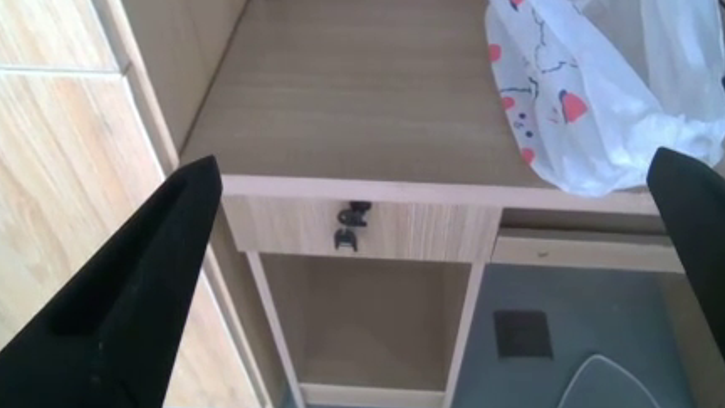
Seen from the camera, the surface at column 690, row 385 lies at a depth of one thousand forty-four millimetres.
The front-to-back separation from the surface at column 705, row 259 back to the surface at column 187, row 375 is seven hundred sixty-nine millimetres.
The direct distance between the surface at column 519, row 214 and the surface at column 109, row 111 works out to four hundred three millimetres.
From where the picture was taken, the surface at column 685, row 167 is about one hundred sixteen millimetres away.
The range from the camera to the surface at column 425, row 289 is one thousand seventy millimetres.
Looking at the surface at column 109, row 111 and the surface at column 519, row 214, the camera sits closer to the surface at column 109, row 111.
